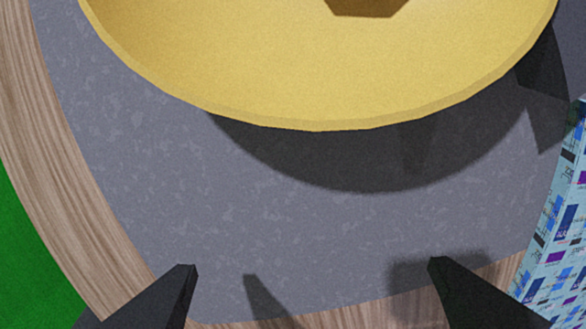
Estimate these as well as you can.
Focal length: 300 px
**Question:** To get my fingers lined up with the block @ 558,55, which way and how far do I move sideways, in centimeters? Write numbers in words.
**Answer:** Right by eight centimetres

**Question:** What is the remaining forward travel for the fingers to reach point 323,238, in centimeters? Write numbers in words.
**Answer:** Three centimetres

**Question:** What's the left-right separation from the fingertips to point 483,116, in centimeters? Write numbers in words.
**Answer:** Right by eight centimetres

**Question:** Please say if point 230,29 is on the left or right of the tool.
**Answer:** Left

